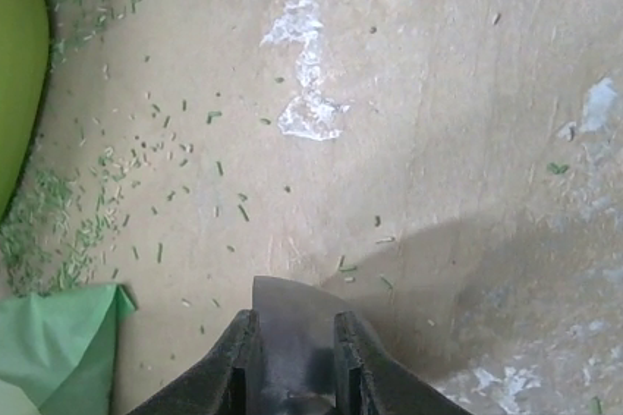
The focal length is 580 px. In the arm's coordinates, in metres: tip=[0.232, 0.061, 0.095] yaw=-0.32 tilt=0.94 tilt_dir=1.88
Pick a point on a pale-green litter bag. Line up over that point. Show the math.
Pale-green litter bag: pixel (49, 346)
Spot straight below the gripper: (449, 267)
Gap right in the image ≈ -0.236 m
Gap up in the image ≈ -0.071 m
Image right, in the arm's axes = (cos(yaw), sin(yaw)) = (cos(-0.32), sin(-0.32)) = (0.949, -0.315)
Image up, in the arm's axes = (-sin(yaw), cos(yaw)) = (0.315, 0.949)
Move = gap right · image right + gap up · image up = -0.236 · (0.949, -0.315) + (-0.071) · (0.315, 0.949) = (-0.246, 0.007) m
New position = tip + move = (0.232, 0.061) + (-0.246, 0.007) = (-0.014, 0.068) m
Length of the move = √((-0.246)² + 0.007²) = 0.246 m
Lined up to begin with (within 0.02 m)? 0.246 ≥ 0.02, so no
